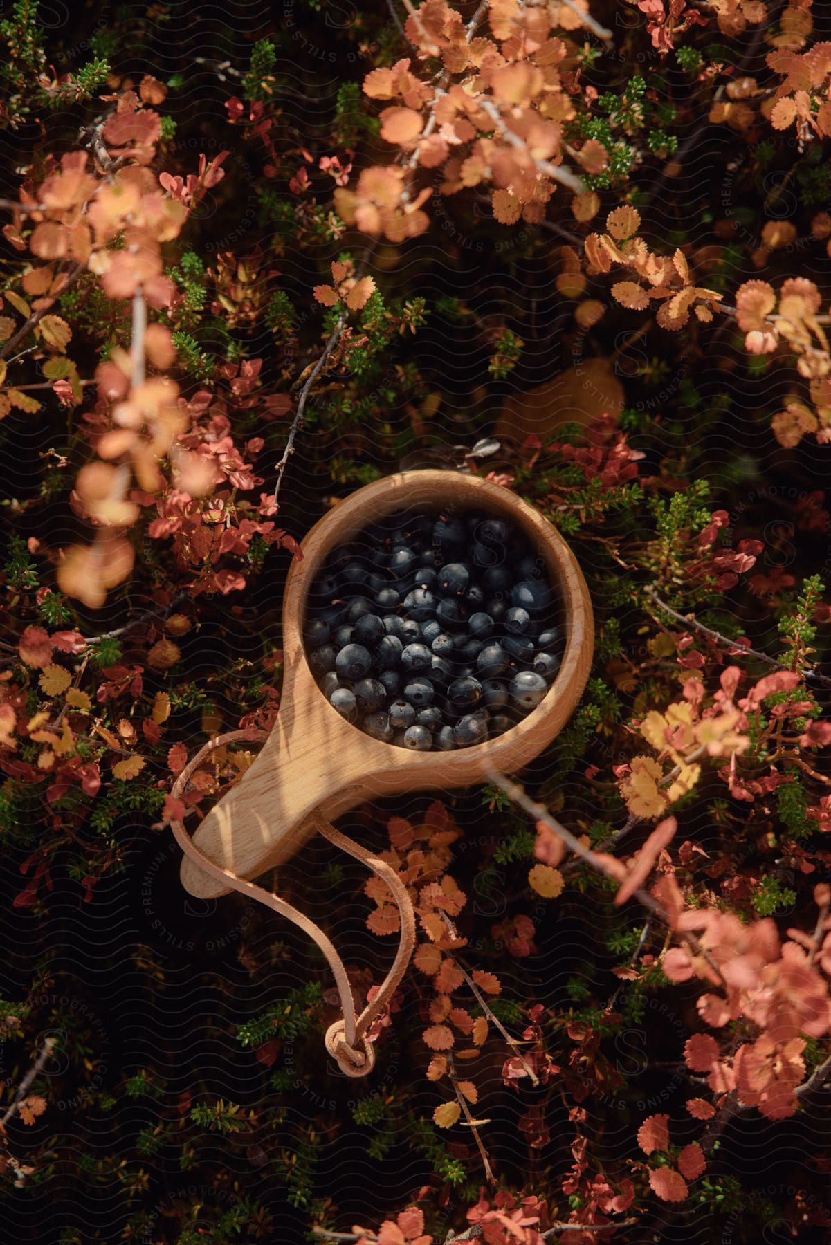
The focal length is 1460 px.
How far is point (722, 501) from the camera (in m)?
0.46
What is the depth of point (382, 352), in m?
0.46
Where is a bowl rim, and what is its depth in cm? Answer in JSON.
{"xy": [472, 498], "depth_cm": 43.2}
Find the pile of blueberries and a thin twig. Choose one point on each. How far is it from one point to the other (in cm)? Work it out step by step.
Pile of blueberries: pixel (435, 630), depth: about 42.0 cm
Thin twig: pixel (306, 398), depth: about 45.9 cm
Gap in the image plane: about 8.3 cm
Depth gap = 45.9 - 42.0 = 3.9 cm
Total distance = sqrt(gap in the image plane^2 + depth gap^2) = sqrt(8.3^2 + 3.9^2) = 9.2 cm
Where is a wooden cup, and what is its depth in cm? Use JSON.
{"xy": [342, 747], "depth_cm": 41.1}
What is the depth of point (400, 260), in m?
0.46
